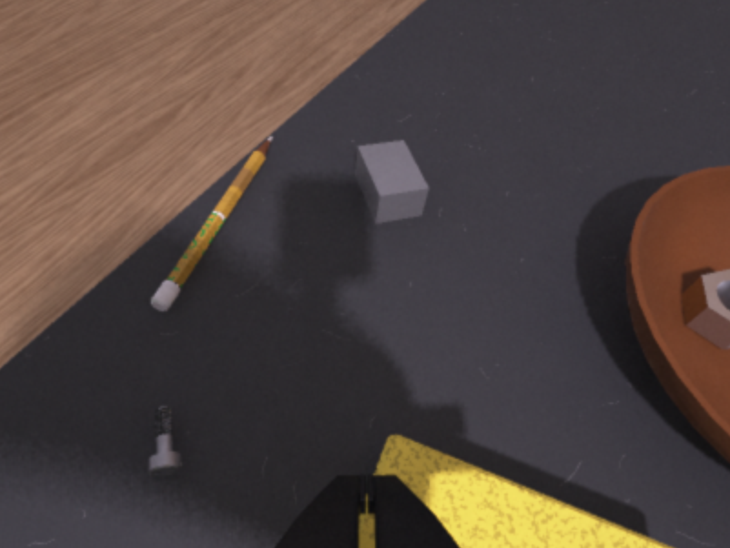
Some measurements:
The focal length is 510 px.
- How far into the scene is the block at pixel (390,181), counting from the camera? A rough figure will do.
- approximately 27 centimetres
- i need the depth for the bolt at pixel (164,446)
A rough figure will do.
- approximately 19 centimetres
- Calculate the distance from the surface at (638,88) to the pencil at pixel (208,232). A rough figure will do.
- approximately 33 centimetres
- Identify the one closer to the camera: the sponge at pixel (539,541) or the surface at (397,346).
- the sponge at pixel (539,541)
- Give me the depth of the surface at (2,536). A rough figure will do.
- approximately 18 centimetres
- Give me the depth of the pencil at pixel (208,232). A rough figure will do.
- approximately 25 centimetres
